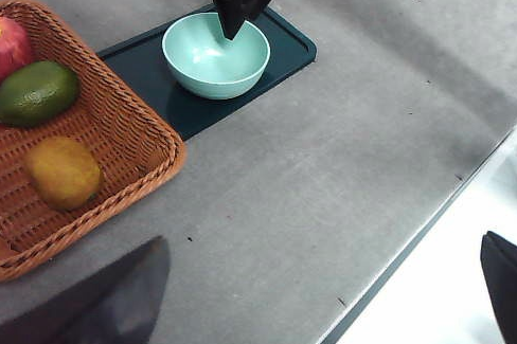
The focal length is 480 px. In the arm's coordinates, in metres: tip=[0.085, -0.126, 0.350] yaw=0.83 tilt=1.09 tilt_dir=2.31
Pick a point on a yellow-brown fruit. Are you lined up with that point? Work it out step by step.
Yellow-brown fruit: pixel (64, 173)
Where the gripper would land if it went straight down: below the picture
Gap right in the picture ≈ -0.194 m
Gap up in the picture ≈ 0.198 m
Picture right, in the arm's axes = (cos(yaw), sin(yaw)) = (cos(0.83), sin(0.83)) = (0.675, 0.738)
Picture up, in the arm's axes = (-sin(yaw), cos(yaw)) = (-0.738, 0.675)
Move = gap right · picture right + gap up · picture up = -0.194 · (0.675, 0.738) + 0.198 · (-0.738, 0.675) = (-0.277, -0.010) m
New position = tip + move = (0.085, -0.126) + (-0.277, -0.010) = (-0.192, -0.136) m
Length of the move = √((-0.277)² + (-0.010)²) = 0.277 m
Lined up (within 0.02 m)? 0.277 ≥ 0.02, so no
